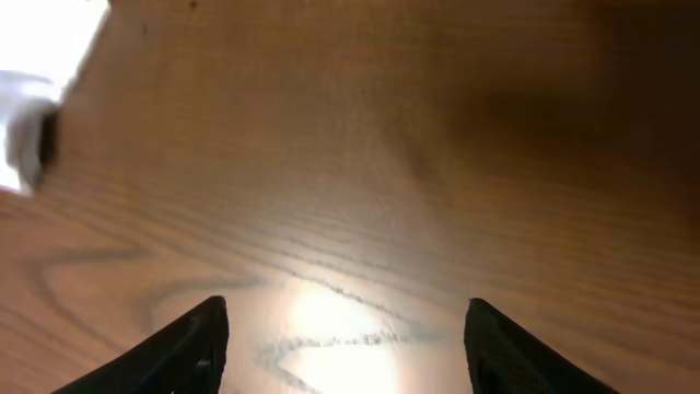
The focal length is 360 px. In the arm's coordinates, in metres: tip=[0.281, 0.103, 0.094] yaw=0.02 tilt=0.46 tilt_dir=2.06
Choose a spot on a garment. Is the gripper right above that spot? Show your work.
Garment: at (45, 66)
Going straight down, the gripper lands at: (389, 255)
Error right in the image ≈ -0.243 m
Error up in the image ≈ 0.123 m
Image right, in the arm's axes = (cos(yaw), sin(yaw)) = (cos(0.02), sin(0.02)) = (1.000, 0.020)
Image up, in the arm's axes = (-sin(yaw), cos(yaw)) = (-0.020, 1.000)
Move = error right × image right + error up × image up = -0.243 × (1.000, 0.020) + 0.123 × (-0.020, 1.000) = (-0.245, 0.118) m
Goal = tip + move = (0.281, 0.103) + (-0.245, 0.118) = (0.036, 0.221) m
Length of the move = √((-0.245)² + 0.118²) = 0.272 m
Lined up (within 0.02 m)? 0.272 ≥ 0.02, so no
